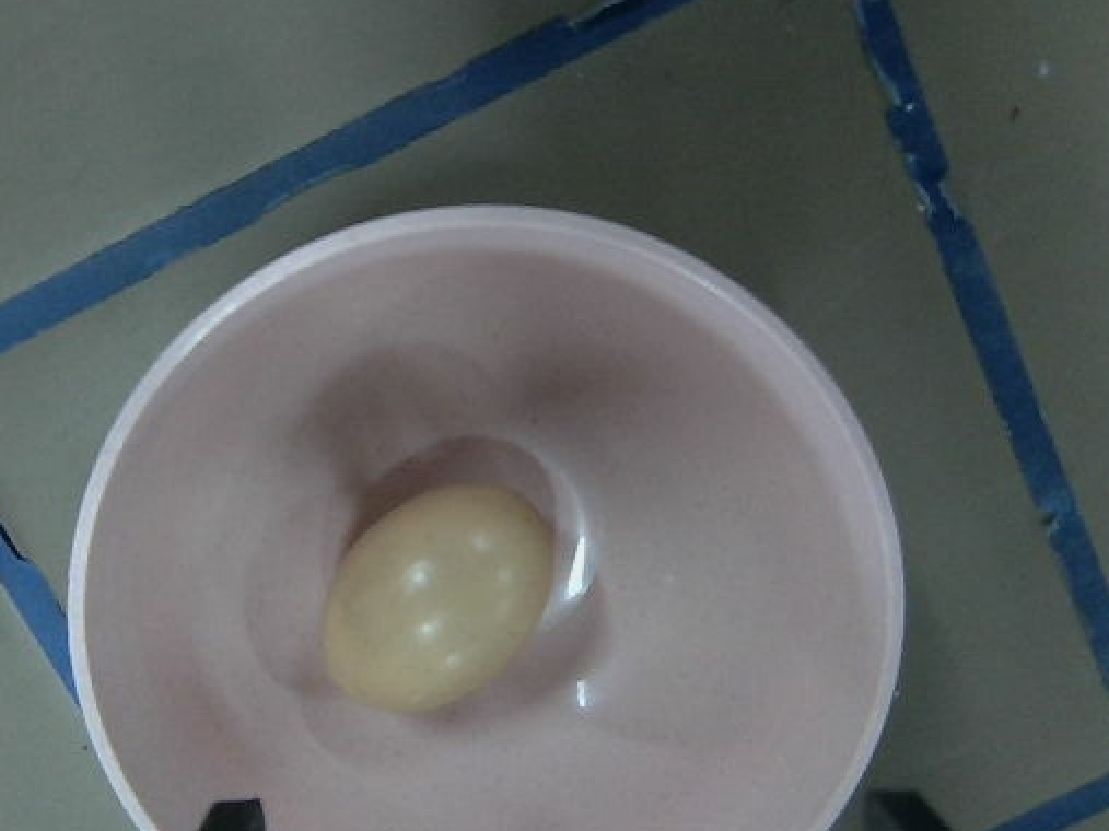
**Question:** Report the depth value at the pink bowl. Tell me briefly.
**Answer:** Looks like 22.3 cm.

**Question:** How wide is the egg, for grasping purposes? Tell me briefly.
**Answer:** Just about 5.6 cm.

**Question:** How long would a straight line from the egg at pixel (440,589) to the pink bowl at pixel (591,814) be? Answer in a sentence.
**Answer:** The distance is about 6.1 cm.

